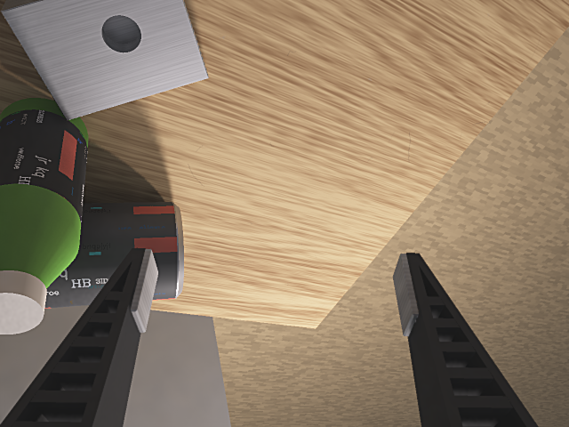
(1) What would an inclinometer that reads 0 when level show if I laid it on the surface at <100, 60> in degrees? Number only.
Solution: 0
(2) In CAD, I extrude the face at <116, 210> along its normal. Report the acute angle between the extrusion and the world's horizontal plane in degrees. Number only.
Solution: 11
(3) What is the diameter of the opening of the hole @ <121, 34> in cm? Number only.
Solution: 2.1
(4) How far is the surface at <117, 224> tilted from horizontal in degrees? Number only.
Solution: 77
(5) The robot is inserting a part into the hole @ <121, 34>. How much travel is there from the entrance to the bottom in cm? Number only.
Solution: 1.3
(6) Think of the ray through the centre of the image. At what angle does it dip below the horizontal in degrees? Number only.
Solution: 45
